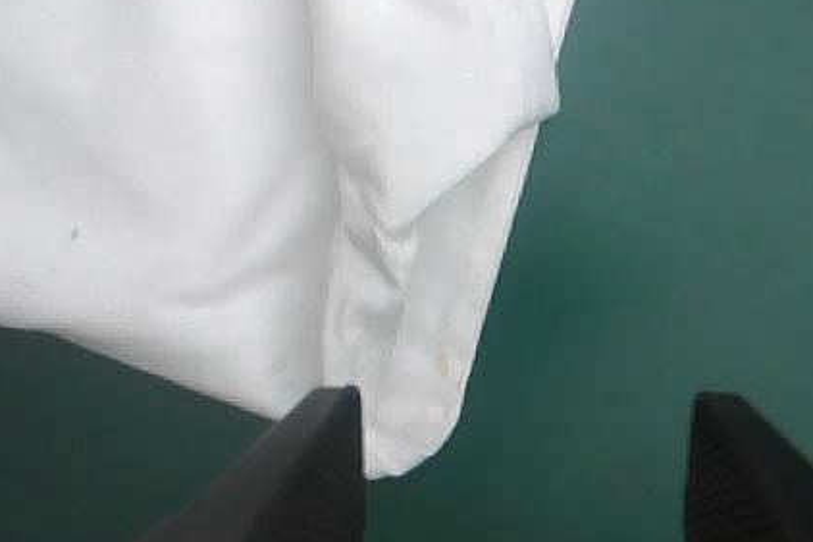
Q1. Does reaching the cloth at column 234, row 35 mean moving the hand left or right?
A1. Left.

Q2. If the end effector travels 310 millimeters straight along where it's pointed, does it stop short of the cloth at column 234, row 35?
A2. No.

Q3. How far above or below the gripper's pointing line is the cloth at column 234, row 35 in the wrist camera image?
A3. Up: 28 millimeters.

